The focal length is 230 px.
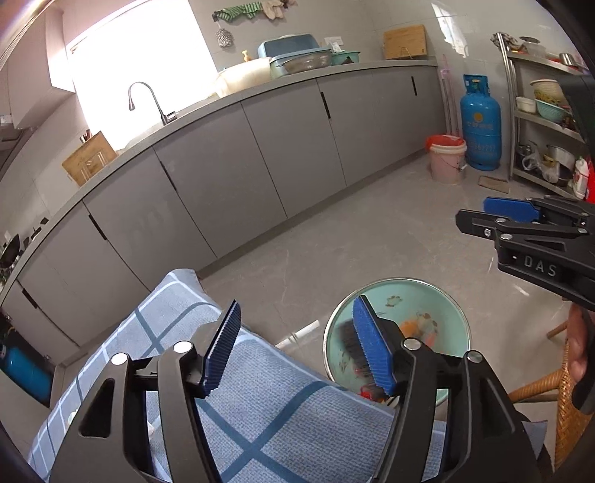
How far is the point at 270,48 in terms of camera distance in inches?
40.20

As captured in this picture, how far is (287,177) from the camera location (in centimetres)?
111.6

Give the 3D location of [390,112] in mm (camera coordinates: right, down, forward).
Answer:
(603, -829, 1191)

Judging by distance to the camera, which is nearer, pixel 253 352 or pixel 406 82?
pixel 253 352

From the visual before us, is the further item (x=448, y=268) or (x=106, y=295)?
(x=106, y=295)

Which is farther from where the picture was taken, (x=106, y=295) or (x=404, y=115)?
(x=404, y=115)

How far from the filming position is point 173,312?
30.2 cm

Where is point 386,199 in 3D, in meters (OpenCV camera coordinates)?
(0.523, -0.253, 1.217)

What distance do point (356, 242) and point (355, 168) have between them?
1.650 feet

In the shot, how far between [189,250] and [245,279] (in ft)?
1.041

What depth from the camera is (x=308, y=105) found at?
3.206 ft

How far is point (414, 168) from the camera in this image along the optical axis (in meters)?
1.405

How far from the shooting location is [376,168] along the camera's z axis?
133.9cm

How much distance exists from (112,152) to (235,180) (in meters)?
0.893

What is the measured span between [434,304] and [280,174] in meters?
0.941

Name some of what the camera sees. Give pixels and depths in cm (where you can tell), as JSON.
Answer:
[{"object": "blue checked cloth", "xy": [260, 409], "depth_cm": 16.5}, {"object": "wicker chair", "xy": [569, 420]}]

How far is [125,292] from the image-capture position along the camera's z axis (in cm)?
96.3

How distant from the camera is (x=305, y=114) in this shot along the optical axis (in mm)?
992
